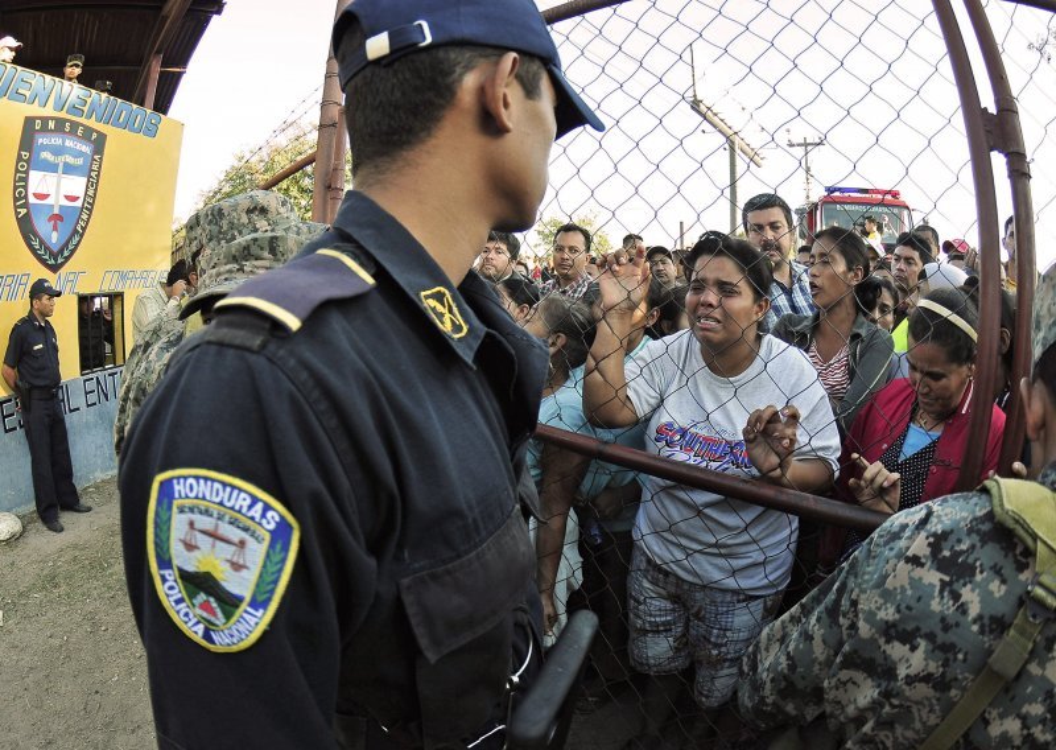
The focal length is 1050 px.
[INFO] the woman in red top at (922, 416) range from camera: 2.40 m
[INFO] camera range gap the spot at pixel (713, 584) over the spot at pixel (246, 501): 1.22 m
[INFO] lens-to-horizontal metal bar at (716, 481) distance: 2.17 m
